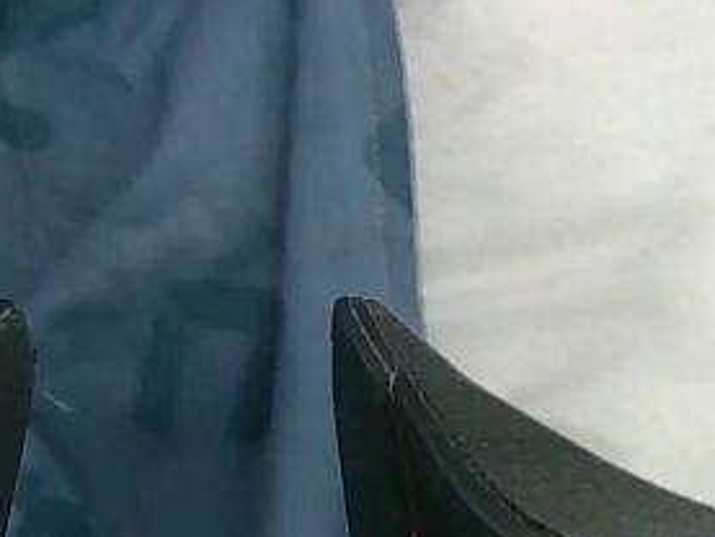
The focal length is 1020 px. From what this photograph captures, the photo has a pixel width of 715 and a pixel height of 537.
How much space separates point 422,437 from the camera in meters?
0.094

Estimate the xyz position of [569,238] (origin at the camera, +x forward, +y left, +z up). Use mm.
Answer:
(249, -50, 7)

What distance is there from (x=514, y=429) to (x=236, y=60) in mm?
166

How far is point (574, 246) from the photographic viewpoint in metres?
0.249

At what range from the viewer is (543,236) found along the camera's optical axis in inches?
9.73

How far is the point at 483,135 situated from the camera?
0.807ft

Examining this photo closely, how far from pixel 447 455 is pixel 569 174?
0.169 metres

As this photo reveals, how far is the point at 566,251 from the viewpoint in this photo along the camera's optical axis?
0.815 ft

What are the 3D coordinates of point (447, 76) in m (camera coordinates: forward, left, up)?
(0.248, -0.022, 0.047)

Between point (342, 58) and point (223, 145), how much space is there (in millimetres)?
35

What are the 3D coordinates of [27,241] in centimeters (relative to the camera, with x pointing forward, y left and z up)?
(24.6, 8.3, 0.7)

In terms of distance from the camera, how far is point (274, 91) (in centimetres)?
24.2

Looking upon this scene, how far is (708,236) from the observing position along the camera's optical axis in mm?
257

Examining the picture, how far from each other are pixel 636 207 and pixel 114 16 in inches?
5.43

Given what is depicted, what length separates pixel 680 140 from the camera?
0.262m

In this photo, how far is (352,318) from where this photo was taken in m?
0.136

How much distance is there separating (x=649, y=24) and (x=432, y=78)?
0.066m
